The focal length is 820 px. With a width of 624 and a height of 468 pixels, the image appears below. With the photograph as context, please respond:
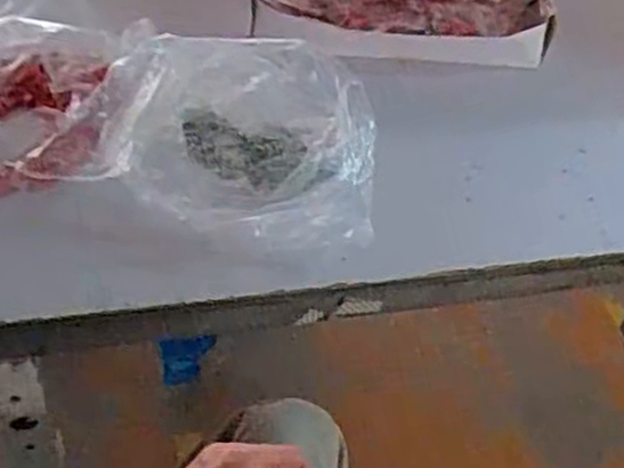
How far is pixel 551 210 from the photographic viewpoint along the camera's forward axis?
82.8 cm

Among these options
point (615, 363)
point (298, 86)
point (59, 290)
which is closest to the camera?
point (59, 290)

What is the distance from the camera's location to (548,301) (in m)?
1.779

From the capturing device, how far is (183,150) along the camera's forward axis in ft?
2.671

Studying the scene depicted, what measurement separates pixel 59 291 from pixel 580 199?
516 mm

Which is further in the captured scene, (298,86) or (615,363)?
(615,363)

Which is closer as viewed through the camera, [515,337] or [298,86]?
[298,86]

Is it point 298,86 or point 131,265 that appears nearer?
point 131,265

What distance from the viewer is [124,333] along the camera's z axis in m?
0.669

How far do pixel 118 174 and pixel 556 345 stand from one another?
4.442 feet

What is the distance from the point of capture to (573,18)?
4.100 ft

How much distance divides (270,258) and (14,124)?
0.312m

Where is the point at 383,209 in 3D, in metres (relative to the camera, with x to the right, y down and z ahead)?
(0.069, -0.023, 0.779)

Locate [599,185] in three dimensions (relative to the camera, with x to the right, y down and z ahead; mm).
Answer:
(302, -51, 851)

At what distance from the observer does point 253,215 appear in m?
0.710

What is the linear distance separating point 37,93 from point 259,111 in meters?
0.229

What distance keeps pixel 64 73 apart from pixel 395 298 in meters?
0.401

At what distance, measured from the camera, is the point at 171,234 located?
27.78 inches

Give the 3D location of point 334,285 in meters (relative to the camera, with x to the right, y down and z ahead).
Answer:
(0.020, 0.045, 0.700)

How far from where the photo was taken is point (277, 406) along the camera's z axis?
767mm

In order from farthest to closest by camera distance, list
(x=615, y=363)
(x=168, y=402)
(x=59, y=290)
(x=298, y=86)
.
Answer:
1. (x=615, y=363)
2. (x=298, y=86)
3. (x=168, y=402)
4. (x=59, y=290)

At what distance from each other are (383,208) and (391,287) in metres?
0.094

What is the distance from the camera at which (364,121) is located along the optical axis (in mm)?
786
